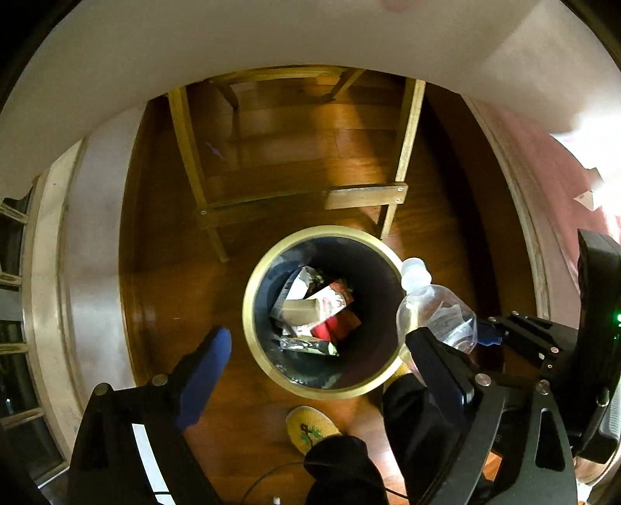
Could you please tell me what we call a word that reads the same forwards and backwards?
Such a word is called a palindrome.

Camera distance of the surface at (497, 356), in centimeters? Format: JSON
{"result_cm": 57.8}

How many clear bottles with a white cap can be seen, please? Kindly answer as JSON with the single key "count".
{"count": 1}

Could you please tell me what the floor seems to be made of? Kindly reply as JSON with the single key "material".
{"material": "wood"}

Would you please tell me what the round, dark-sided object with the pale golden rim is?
It is an open bin with some litter inside it.

